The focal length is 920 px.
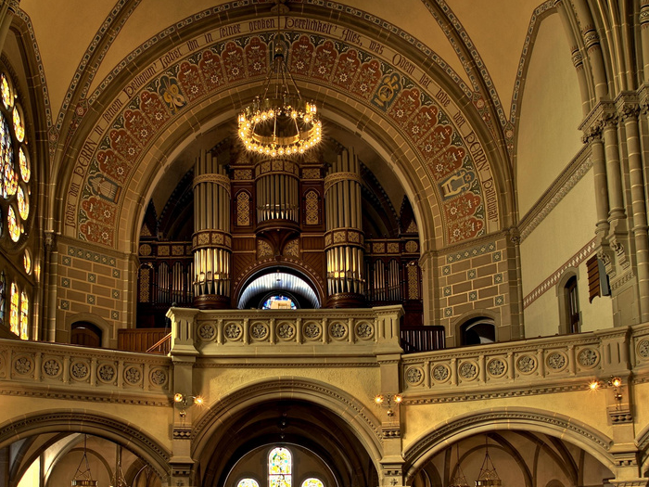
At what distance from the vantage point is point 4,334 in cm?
2128

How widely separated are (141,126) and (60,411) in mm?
11905

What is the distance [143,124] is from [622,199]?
14.7 m

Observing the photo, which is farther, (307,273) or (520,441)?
(307,273)

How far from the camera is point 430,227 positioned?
90.6 feet

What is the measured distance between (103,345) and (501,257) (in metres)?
11.5

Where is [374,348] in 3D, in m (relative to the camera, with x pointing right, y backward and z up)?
(1.04, -19.28, -2.22)

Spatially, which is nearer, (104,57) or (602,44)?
(602,44)

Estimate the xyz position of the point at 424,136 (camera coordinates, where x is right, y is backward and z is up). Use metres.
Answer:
(2.95, -27.75, 3.14)

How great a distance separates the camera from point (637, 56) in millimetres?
18827

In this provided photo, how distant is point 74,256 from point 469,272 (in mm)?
11239

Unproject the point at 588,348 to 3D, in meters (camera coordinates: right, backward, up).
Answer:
(5.01, -17.55, -2.01)

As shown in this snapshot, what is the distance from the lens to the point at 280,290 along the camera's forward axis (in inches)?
1224

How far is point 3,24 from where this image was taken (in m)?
19.3

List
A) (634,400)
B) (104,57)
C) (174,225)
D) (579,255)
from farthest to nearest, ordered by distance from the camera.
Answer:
1. (174,225)
2. (104,57)
3. (579,255)
4. (634,400)

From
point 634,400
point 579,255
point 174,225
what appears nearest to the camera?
point 634,400

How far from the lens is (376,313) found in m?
19.4

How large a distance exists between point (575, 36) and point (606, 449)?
861 centimetres

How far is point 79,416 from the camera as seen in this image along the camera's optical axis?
1776 cm

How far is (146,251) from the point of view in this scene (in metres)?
29.5

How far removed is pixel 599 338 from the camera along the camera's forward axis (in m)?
17.4

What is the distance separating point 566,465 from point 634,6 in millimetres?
10447

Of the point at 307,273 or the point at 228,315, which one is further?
the point at 307,273
